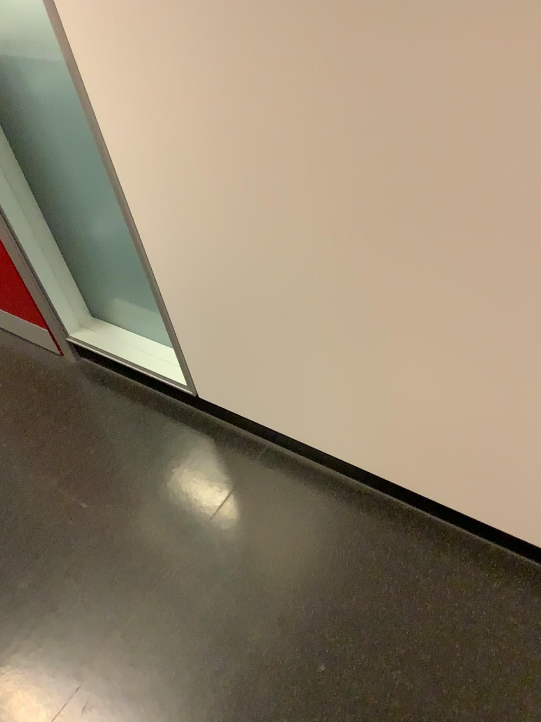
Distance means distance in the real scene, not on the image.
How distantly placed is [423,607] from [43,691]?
717 mm

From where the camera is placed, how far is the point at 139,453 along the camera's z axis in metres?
1.57

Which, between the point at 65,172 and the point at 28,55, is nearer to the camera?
the point at 28,55

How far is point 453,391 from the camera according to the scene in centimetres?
101

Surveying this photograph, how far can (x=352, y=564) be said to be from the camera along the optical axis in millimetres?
1285

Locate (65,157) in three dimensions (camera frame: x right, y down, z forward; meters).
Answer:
(-0.44, -0.43, 1.39)

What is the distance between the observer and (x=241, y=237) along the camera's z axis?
3.48 ft

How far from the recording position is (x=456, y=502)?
1.22 m

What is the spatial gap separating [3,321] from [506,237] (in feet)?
5.36

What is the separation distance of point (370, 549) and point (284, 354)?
1.41ft

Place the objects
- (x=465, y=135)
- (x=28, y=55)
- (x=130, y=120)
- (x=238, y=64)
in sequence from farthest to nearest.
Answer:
1. (x=28, y=55)
2. (x=130, y=120)
3. (x=238, y=64)
4. (x=465, y=135)

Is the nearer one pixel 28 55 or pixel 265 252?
pixel 265 252

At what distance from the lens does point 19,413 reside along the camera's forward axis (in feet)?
5.73

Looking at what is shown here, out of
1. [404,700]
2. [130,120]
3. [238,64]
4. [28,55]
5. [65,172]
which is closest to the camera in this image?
[238,64]

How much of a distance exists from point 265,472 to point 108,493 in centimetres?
37

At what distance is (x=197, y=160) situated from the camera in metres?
0.99

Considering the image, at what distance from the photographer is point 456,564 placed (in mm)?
1245

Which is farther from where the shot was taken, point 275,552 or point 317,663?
point 275,552

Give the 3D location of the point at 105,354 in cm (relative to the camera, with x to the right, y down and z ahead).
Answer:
(-45, -2, 177)

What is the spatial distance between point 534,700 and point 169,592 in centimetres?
68

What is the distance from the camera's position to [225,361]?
136cm

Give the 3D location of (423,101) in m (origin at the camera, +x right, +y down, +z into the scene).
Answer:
(0.17, -0.28, 0.72)

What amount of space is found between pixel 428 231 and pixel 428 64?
0.21 m
